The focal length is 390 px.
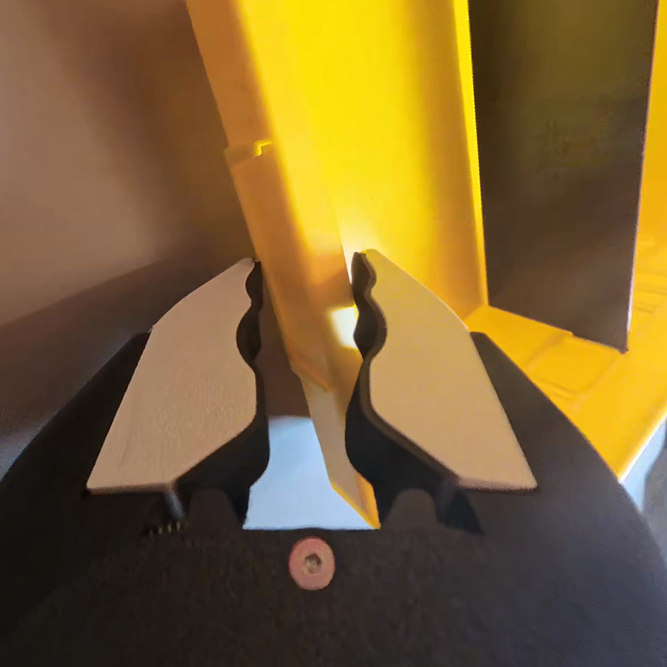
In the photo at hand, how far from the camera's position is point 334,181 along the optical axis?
16.0 centimetres

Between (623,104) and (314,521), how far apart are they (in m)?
0.233

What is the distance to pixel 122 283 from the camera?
13.0 centimetres

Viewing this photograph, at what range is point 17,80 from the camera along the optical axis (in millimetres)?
99

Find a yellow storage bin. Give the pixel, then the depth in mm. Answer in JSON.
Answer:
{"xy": [350, 98], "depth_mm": 153}

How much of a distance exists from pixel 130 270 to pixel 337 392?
82 millimetres

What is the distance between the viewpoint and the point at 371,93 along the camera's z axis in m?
0.159

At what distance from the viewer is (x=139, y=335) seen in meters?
0.091

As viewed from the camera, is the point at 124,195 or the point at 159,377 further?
the point at 124,195

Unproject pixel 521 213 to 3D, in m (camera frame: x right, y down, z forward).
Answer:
(0.097, -0.063, 0.204)

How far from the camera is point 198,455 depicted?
0.068 m

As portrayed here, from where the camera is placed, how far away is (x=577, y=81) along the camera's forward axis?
0.525 ft

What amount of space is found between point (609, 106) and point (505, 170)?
50mm

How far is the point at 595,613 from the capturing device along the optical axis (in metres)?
0.054

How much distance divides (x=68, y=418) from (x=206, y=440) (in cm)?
2.7

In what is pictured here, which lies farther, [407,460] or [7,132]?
[7,132]

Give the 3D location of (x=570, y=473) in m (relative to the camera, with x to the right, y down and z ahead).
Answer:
(0.038, 0.022, 0.069)

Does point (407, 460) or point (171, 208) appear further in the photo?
point (171, 208)
